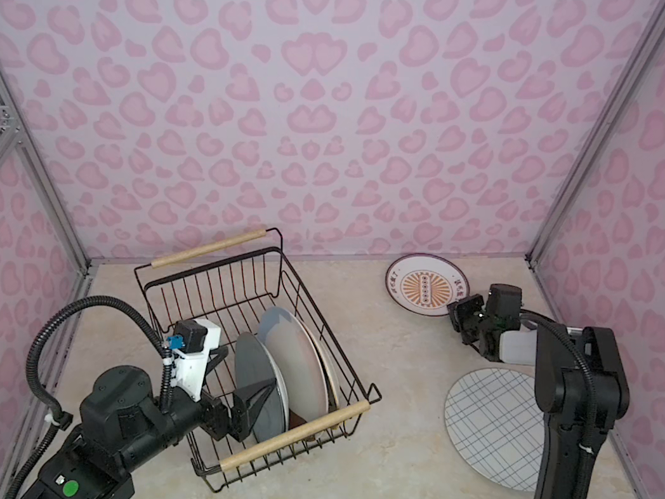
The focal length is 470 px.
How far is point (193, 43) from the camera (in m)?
0.869
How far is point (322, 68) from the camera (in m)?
0.910
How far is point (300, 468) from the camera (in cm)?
88.5
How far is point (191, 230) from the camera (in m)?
1.200
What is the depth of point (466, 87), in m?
0.930
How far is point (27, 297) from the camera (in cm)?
103.5
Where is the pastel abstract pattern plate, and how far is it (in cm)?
(308, 390), 84.1 cm
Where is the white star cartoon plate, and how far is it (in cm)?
(327, 371), 78.5 cm
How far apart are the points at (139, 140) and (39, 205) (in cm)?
28.5
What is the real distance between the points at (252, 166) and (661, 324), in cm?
86.1
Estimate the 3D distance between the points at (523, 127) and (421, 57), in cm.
27.7
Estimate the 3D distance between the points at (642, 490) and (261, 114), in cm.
104.2
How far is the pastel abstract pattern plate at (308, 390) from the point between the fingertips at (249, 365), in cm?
22.4
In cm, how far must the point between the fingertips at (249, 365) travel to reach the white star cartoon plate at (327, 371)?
18.2
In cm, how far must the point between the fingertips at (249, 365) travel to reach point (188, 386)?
10.9
